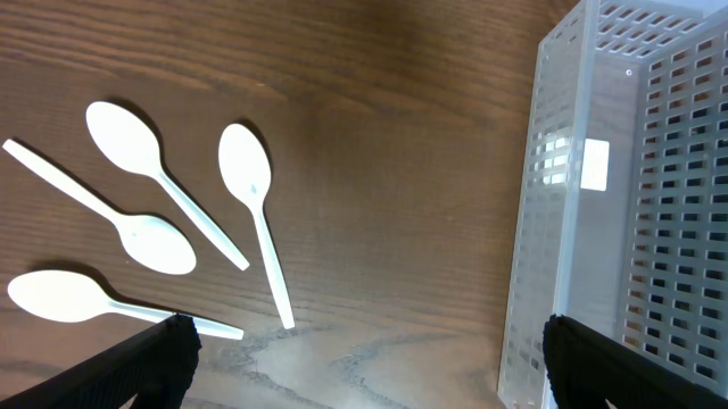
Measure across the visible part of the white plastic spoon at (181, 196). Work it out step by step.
Physical span ≈ 17.2 cm
Endpoints: (90, 105), (248, 263)
Span in pixels = √((248 − 90)² + (263 − 105)²) = 223 px
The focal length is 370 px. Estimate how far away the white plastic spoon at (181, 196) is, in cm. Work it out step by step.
Distance from the camera = focal length × physical span ÷ span in pixels = 370 × 17.2 ÷ 223 = 28.5 cm
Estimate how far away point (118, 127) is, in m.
0.28
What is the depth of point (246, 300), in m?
0.30
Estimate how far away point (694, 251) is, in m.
0.28
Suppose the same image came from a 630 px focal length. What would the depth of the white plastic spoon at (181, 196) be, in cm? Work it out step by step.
Distance from the camera = focal length × physical span ÷ span in pixels = 630 × 17.2 ÷ 223 = 48.6 cm
